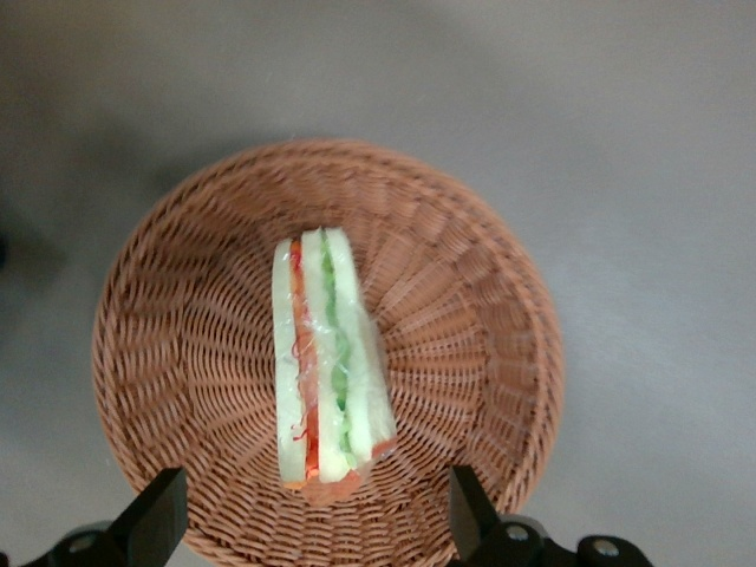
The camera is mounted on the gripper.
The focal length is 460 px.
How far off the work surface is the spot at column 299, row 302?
6.6 centimeters
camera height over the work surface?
31.7 centimeters
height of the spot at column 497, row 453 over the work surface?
3.1 centimeters
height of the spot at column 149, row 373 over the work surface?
3.1 centimeters
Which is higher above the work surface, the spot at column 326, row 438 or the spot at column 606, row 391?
The spot at column 326, row 438
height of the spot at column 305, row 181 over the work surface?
3.6 centimeters
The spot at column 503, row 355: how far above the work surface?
2.3 centimeters
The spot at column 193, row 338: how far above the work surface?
1.5 centimeters
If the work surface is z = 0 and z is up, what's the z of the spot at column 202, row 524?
4.4 centimeters
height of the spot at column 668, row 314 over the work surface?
0.0 centimeters
